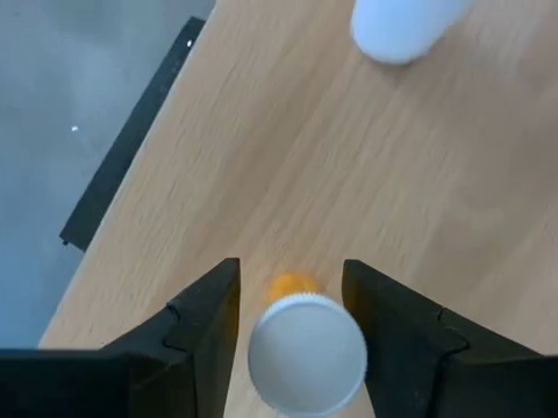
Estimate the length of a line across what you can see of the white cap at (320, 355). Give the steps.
Physical span ≈ 2.4 cm
Edge pixels: (249, 355), (365, 355)
Span in the image = 365 − 249 = 116 px
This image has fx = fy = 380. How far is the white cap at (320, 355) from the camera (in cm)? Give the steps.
Depth = focal length × physical span / span in the image = 380 × 2.4 / 116 = 7.9 cm
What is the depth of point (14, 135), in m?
1.172
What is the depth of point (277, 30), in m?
0.145
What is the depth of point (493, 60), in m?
0.141
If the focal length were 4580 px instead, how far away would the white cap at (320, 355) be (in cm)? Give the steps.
Depth = focal length × physical span / span in the image = 4580 × 2.4 / 116 = 94.8 cm
